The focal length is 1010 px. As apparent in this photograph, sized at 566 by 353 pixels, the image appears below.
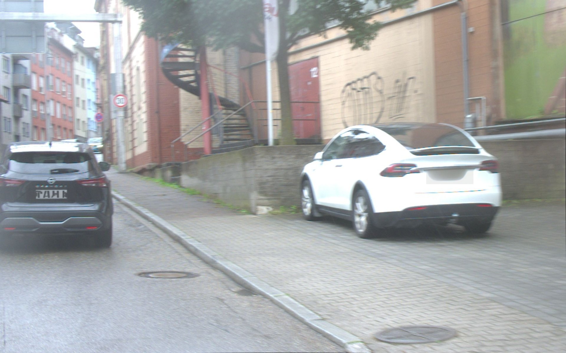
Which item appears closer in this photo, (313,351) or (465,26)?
(313,351)

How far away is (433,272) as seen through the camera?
39.4 feet

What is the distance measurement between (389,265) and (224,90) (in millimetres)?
24813

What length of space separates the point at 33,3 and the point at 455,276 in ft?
115

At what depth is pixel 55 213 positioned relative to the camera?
1399 centimetres

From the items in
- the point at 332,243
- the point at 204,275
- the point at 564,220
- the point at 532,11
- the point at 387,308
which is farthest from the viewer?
the point at 532,11

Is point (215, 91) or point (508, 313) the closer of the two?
point (508, 313)

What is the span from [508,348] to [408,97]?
19565mm

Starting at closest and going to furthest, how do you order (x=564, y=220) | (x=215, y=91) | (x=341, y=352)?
(x=341, y=352)
(x=564, y=220)
(x=215, y=91)

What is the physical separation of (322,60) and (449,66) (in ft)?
23.1

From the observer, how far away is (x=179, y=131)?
120 feet

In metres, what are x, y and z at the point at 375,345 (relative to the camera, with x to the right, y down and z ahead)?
(0.77, 1.40, 8.20)

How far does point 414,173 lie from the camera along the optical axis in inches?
549

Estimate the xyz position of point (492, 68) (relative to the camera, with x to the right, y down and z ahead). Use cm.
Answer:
(497, -243, 2375)

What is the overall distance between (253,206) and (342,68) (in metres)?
11.5

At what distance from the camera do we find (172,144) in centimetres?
3646

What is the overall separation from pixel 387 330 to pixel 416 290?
197 cm

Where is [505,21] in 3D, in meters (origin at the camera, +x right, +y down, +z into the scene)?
(5.20, -3.49, 23.41)

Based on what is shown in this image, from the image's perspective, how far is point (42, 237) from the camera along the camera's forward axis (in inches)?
549

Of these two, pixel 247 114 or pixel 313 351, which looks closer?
pixel 313 351

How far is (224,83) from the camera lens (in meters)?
36.9

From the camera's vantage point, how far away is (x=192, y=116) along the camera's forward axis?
36.6 meters

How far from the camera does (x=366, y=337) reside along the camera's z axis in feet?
28.1
